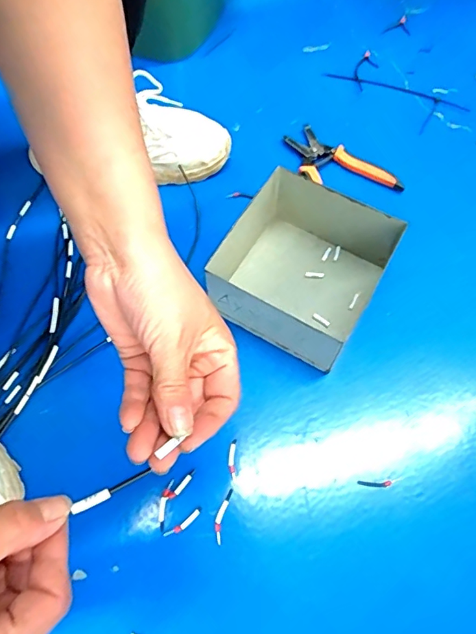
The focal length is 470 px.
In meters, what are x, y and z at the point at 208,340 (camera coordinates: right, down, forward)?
(-0.019, 0.015, 0.300)

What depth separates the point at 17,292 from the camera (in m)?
0.549

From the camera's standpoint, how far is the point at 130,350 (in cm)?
31.3

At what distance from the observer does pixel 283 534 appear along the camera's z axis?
0.445 meters

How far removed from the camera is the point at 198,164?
59.5 centimetres

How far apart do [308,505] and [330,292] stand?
9.17 inches

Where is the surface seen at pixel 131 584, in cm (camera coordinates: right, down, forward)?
(-9.6, 24.1, 42.5)

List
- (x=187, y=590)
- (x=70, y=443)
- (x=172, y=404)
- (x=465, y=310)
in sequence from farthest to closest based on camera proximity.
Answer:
(x=465, y=310) → (x=70, y=443) → (x=187, y=590) → (x=172, y=404)

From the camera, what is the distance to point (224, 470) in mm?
466

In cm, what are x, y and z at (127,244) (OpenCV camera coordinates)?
(-6.5, -4.3, 27.9)

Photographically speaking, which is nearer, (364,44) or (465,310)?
(465,310)

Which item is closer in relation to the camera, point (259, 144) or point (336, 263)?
point (336, 263)

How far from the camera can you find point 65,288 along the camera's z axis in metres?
0.539

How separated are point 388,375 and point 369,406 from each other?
0.041 metres

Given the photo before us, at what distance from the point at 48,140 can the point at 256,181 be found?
0.353 metres

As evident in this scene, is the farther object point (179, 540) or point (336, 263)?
point (336, 263)

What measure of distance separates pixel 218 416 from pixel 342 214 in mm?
318

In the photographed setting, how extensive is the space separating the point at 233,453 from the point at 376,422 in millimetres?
149

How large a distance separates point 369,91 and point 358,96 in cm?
1.8

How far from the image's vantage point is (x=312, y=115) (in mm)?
643

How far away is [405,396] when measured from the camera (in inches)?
19.37

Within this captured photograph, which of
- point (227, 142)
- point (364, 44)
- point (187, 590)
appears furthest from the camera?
point (364, 44)

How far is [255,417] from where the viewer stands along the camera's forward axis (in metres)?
0.487
